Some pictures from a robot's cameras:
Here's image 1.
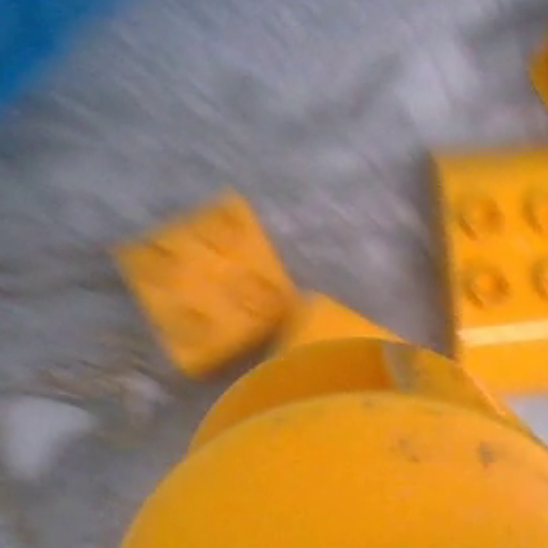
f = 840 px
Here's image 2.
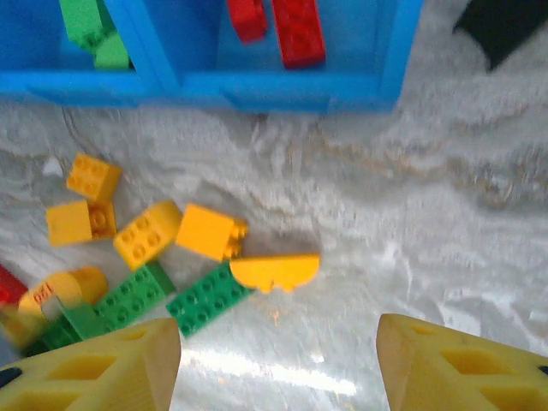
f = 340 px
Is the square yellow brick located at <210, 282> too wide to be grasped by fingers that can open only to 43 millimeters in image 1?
no

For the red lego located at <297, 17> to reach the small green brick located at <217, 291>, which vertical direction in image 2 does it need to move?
down

